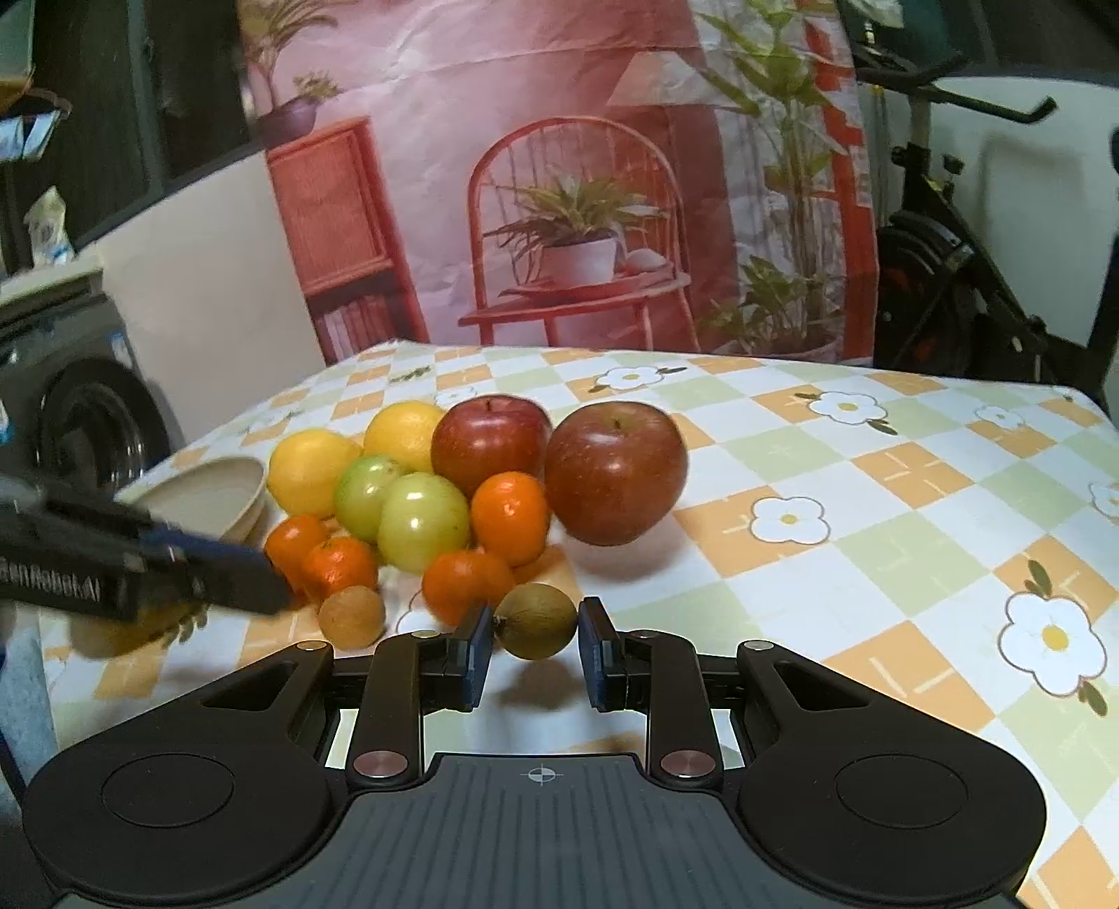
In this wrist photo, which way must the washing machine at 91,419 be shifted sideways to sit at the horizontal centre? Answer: Right.
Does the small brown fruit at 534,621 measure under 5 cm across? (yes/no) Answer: Yes.
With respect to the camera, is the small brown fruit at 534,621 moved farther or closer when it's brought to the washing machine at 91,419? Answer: Farther.
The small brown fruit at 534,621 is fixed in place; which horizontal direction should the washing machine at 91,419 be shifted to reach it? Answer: Right.
